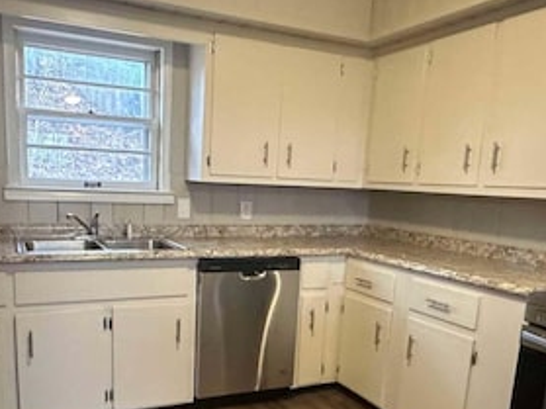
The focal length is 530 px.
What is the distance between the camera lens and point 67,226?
2.99 meters

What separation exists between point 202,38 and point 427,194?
5.65 feet

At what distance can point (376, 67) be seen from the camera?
366 cm

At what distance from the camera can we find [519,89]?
8.79ft

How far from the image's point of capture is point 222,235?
350 centimetres

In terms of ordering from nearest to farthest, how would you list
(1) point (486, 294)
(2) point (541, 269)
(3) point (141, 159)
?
1. (1) point (486, 294)
2. (2) point (541, 269)
3. (3) point (141, 159)

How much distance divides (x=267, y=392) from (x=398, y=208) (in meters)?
1.61

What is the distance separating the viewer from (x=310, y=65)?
11.4ft

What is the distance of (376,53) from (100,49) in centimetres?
176

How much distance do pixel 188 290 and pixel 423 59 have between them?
6.25 ft

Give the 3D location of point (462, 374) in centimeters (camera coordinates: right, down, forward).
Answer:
(86, 79, 240)

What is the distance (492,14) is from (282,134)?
4.13 feet

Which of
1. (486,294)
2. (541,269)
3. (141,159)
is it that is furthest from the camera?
(141,159)

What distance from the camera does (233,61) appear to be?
10.6 ft

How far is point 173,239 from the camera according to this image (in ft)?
10.6

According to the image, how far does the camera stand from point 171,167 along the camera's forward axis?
332 cm

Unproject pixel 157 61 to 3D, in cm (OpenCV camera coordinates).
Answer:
(-72, -85, 333)

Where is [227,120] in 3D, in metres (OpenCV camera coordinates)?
(-0.28, -0.48, 3.21)

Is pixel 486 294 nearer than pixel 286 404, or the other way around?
pixel 486 294

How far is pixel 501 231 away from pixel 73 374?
2.44m

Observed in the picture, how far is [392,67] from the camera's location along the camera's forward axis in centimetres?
352

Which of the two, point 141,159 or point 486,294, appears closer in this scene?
point 486,294

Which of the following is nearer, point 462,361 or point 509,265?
point 462,361
